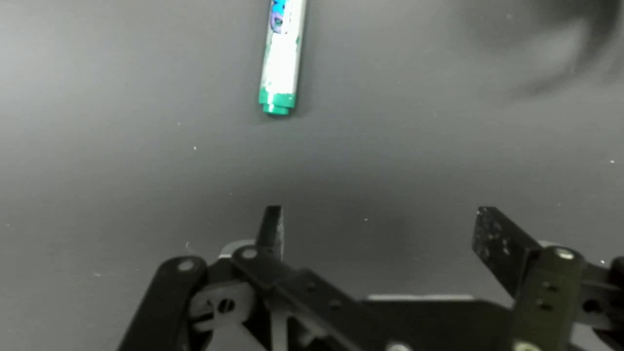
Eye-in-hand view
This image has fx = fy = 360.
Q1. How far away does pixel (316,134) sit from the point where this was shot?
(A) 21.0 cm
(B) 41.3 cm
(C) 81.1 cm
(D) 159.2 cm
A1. (A)

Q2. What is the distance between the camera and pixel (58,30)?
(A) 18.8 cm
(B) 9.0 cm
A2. (A)

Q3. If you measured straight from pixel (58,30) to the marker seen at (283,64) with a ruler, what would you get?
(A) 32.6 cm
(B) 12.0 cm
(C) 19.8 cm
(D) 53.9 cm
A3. (B)

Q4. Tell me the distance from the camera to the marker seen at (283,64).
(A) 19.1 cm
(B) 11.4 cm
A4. (A)

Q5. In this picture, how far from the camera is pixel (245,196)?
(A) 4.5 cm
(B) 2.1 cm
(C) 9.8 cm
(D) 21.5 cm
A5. (D)

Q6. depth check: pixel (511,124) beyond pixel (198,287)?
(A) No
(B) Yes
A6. (B)

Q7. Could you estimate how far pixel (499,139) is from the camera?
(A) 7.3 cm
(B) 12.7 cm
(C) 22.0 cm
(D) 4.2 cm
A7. (C)

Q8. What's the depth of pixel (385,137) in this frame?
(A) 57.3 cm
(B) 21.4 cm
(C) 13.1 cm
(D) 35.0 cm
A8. (B)

